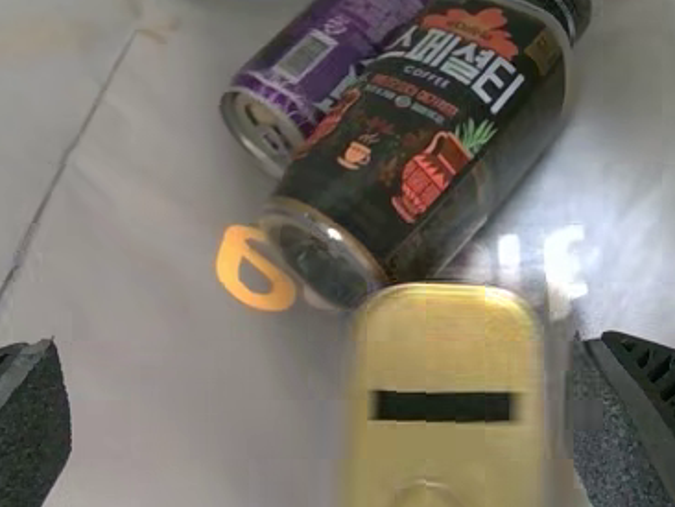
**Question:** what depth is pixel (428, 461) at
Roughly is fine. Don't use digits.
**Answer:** Twenty centimetres

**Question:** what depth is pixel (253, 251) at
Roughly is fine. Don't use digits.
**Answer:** Twenty-nine centimetres

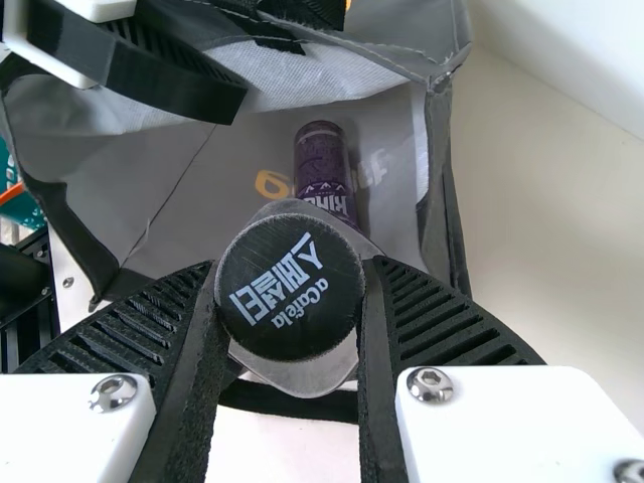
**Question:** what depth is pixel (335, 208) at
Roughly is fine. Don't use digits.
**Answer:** Thirty-two centimetres

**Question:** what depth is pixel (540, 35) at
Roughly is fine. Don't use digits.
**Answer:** Thirty-eight centimetres

